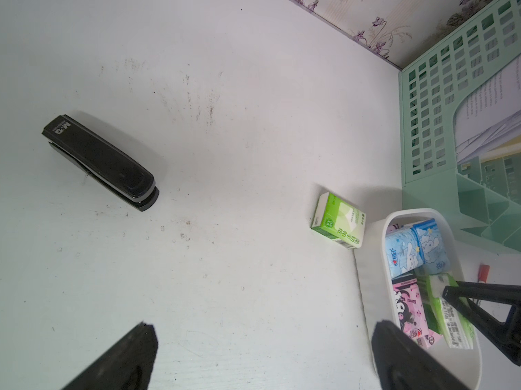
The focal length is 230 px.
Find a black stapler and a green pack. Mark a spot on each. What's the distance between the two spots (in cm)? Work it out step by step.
Black stapler: pixel (99, 158), depth ≈ 21.1 cm
Green pack: pixel (339, 221), depth ≈ 32.4 cm
Difference in the image plane ≈ 26.3 cm
Depth difference = 32.4 - 21.1 = 11.3 cm
Total distance = √(difference in the image plane² + depth difference²) = √(26.3² + 11.3²) = 28.6 cm
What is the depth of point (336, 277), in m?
0.34
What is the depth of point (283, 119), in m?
0.35
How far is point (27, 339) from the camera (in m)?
0.20
